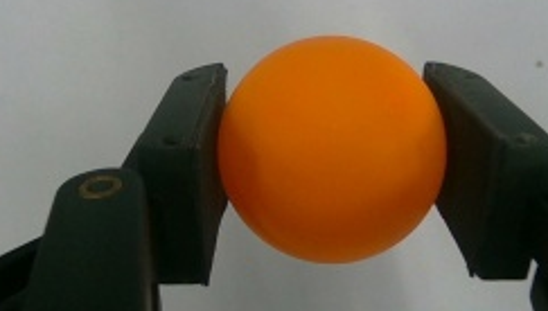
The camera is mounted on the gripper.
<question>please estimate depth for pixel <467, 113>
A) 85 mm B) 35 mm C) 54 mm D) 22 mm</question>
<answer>A</answer>
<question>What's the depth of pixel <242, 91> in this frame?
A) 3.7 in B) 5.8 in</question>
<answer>A</answer>
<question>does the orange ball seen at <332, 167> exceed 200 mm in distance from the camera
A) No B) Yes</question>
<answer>A</answer>
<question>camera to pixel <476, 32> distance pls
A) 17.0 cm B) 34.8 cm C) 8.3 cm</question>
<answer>A</answer>
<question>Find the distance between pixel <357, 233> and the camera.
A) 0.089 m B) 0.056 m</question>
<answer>A</answer>
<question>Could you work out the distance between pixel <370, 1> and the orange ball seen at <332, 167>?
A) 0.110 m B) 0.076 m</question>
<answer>A</answer>
